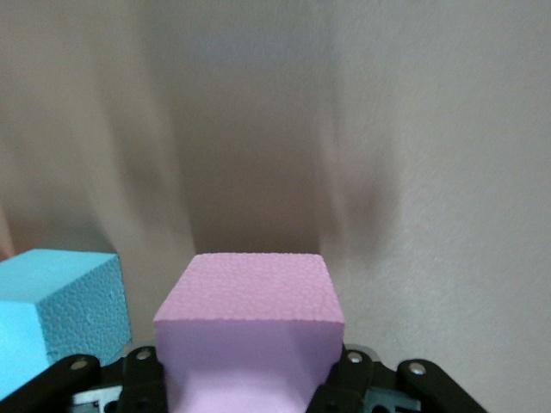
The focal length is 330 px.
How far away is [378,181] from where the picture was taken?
161mm

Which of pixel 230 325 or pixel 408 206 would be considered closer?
pixel 230 325

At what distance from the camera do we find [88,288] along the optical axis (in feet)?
0.57

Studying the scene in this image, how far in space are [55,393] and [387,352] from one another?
0.15 m

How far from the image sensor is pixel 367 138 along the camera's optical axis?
15.7 cm

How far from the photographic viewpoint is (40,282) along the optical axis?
16.3 cm

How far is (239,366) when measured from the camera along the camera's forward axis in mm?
106

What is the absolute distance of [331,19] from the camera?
0.482 ft

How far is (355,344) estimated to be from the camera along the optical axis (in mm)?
184

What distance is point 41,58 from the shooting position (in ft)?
0.58

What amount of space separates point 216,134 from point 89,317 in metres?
0.12

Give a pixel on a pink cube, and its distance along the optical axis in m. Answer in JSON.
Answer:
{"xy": [249, 331], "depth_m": 0.103}

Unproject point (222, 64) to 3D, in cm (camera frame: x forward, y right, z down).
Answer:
(16.0, -2.7, -7.0)

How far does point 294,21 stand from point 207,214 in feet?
0.34

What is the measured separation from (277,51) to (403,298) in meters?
0.14

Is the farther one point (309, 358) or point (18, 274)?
point (18, 274)

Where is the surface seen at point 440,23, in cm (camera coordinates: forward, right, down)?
(14.0, 6.9, -7.9)

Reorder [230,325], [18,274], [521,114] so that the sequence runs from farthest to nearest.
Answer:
[18,274] > [521,114] > [230,325]

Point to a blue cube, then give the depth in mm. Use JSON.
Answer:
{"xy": [59, 314], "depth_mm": 158}
